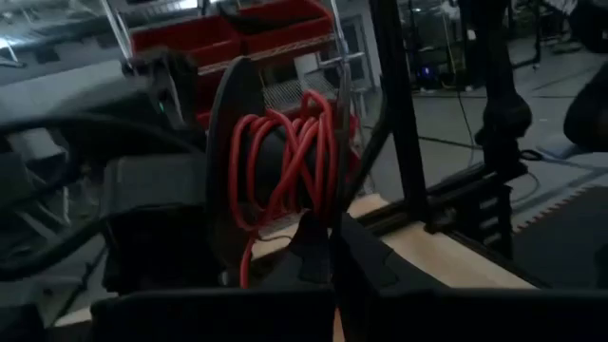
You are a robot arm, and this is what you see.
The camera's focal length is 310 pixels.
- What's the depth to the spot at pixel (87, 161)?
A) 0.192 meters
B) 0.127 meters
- A
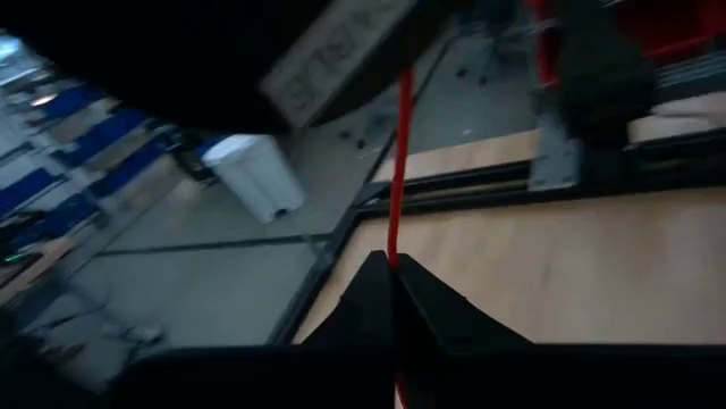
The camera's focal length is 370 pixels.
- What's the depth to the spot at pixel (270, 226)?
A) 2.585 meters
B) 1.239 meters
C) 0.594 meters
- A
